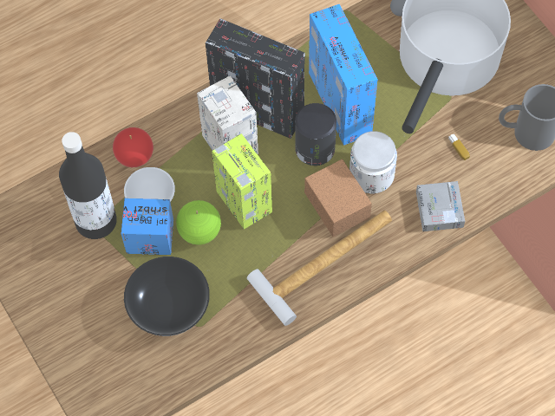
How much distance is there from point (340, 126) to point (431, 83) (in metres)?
0.186

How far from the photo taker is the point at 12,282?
2431 mm

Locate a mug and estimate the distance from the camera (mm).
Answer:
(532, 126), 2463 mm

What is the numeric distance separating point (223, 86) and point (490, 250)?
123.3cm

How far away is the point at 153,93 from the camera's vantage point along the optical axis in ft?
11.952

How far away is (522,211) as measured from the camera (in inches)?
126.63

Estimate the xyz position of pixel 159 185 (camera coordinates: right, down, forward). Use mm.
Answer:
(-215, -40, 2504)

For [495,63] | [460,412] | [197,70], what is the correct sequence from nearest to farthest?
[495,63] → [460,412] → [197,70]

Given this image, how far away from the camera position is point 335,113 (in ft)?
8.249

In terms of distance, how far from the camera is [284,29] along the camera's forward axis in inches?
146.71

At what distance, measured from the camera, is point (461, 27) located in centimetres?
264.8

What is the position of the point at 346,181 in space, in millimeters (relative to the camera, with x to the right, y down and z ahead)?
(123, -47, 2440)

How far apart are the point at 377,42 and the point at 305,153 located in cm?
30.3

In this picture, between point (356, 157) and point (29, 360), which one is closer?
point (356, 157)

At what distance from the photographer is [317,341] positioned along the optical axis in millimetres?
3328

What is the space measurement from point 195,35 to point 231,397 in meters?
1.031

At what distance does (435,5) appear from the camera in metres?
2.646

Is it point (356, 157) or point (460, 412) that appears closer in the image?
point (356, 157)
